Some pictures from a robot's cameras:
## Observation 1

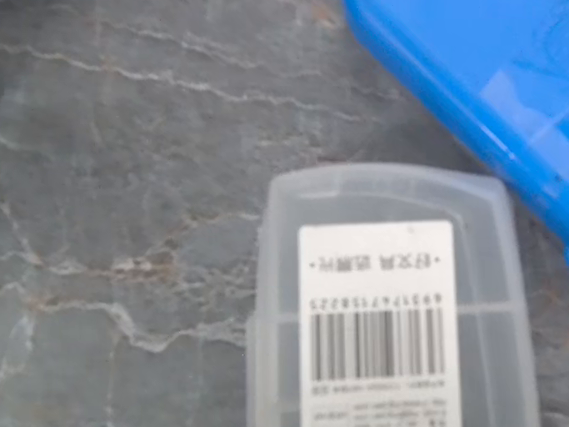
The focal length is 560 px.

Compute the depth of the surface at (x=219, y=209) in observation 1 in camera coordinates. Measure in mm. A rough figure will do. about 110 millimeters
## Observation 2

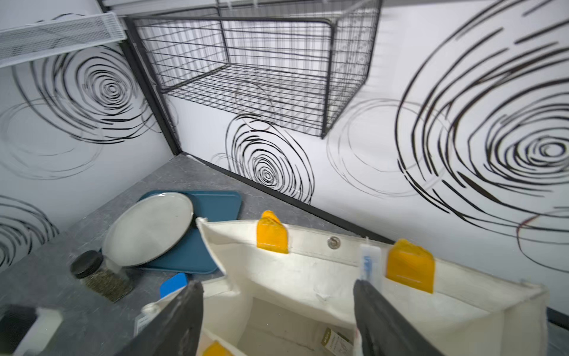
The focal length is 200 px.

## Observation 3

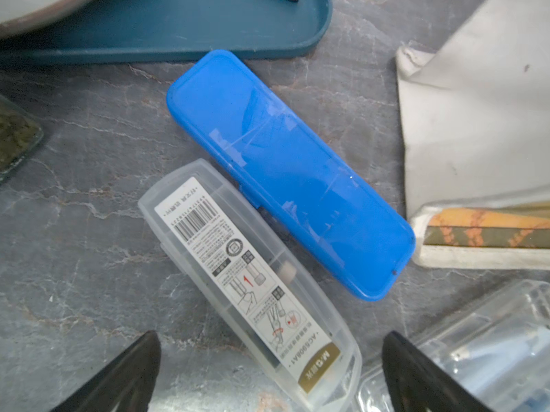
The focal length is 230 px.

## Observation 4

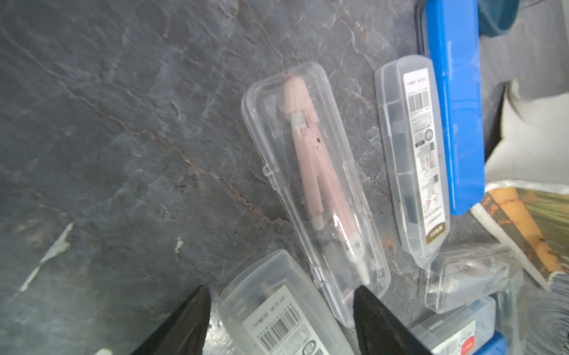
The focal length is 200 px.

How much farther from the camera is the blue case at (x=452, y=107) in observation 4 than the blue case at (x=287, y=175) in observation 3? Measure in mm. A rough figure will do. 20 millimeters
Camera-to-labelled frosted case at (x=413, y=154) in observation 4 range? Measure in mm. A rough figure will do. about 129 millimeters
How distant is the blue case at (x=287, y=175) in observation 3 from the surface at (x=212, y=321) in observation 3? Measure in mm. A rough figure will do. about 85 millimeters
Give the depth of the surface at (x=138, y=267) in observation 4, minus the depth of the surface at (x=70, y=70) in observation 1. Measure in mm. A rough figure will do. -34 millimeters
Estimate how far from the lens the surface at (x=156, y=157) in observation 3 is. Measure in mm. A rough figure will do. about 134 millimeters
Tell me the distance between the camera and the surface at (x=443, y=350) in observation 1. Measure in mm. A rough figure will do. about 83 millimeters
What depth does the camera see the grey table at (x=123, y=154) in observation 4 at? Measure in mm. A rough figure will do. about 79 millimeters
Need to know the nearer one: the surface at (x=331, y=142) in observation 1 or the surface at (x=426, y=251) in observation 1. the surface at (x=426, y=251) in observation 1
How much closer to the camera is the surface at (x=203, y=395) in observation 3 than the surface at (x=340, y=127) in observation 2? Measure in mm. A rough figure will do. 268 millimeters
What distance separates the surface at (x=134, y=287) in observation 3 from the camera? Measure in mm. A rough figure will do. about 120 millimeters
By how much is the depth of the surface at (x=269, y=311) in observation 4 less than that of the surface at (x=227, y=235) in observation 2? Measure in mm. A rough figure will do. 131 millimeters
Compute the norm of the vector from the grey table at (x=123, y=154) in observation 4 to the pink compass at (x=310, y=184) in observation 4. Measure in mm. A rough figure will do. about 87 millimeters
